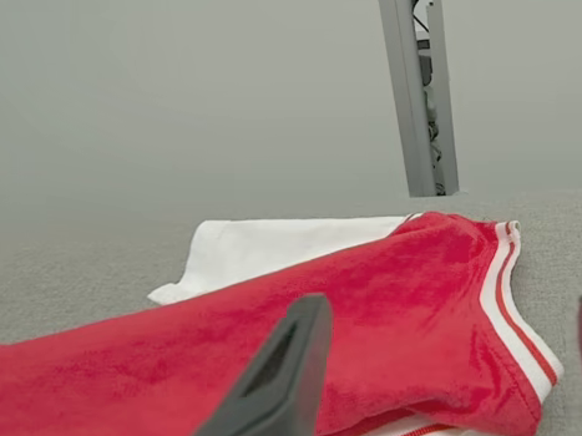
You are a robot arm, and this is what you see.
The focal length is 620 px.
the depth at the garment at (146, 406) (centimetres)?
about 27.1 centimetres
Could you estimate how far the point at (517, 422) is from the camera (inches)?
about 8.6 inches
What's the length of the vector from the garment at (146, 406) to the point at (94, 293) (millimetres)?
about 158 millimetres
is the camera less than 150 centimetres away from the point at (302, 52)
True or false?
true
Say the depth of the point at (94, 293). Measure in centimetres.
about 41.4 centimetres
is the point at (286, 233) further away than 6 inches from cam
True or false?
true
